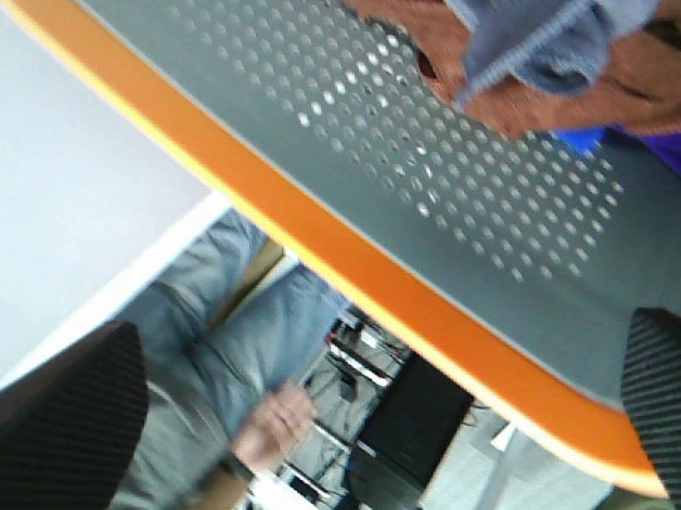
the towel near x=551, y=6 lateral side: right
the grey perforated basket near x=483, y=213 lateral side: right
the grey perforated basket near x=483, y=213 camera range: 30.6 centimeters
